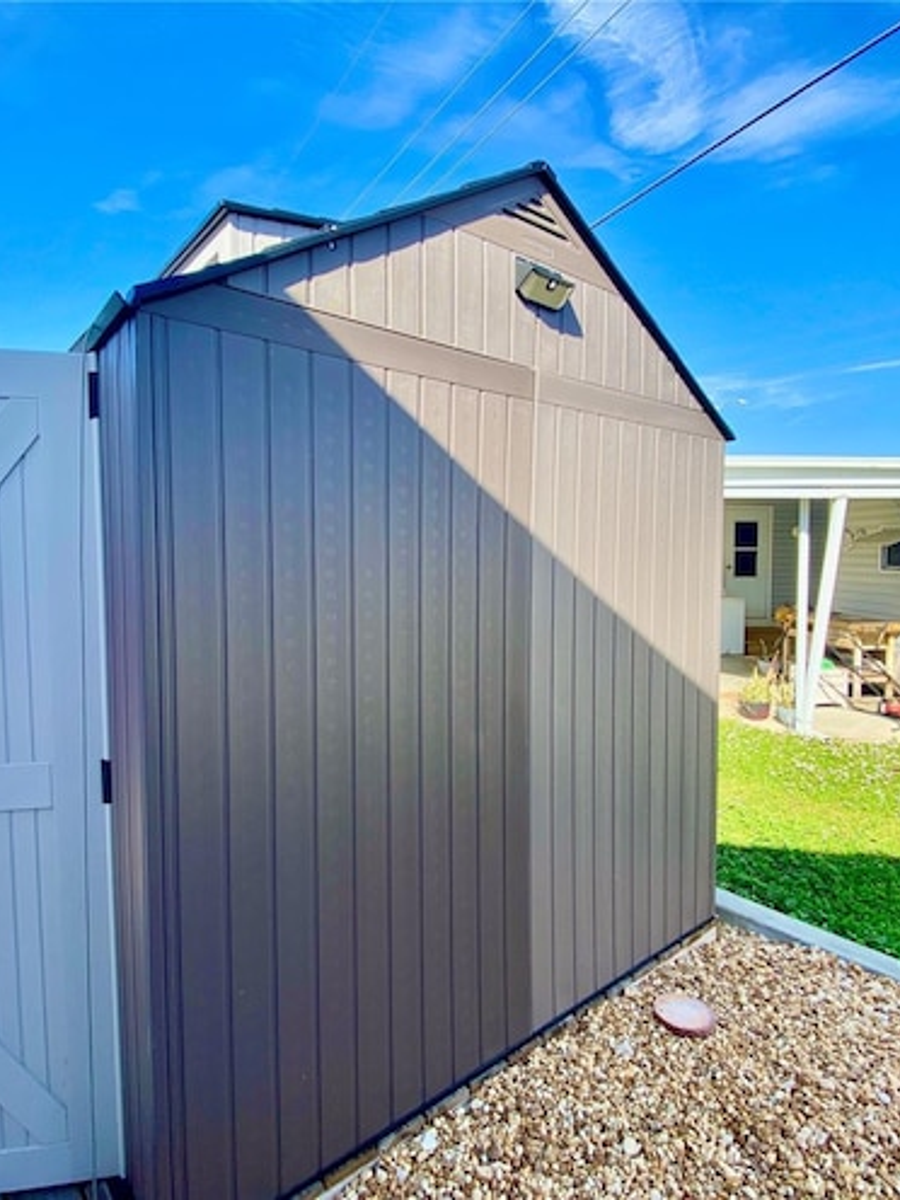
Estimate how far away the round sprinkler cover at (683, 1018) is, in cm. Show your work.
Edges: (652, 1007), (716, 1023)
Physical size: about 25.3 cm
Size in pixels = sqrt((716 - 652)^2 + (1023 - 1007)^2) = 66 px
Focal length: about 690 px
Distance from the camera = focal length * physical size / size in pixels = 690 * 25.3 / 66 = 264.5 cm
